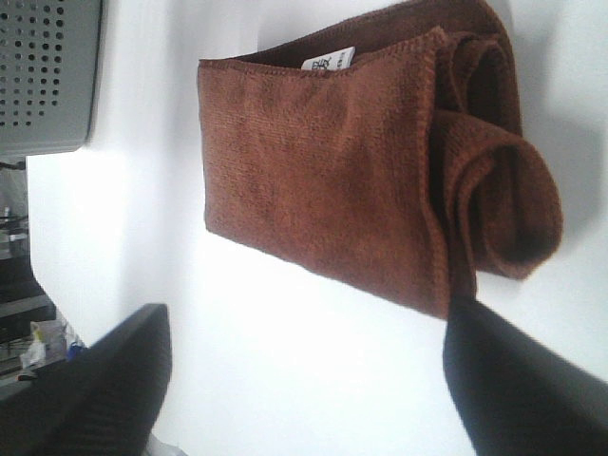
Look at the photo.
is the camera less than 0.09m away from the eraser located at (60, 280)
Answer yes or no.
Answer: not in this picture
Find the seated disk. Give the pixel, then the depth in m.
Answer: can't see any seated disk
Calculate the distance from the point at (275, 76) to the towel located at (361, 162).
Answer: 0.061m
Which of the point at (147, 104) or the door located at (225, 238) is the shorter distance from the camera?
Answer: not visible
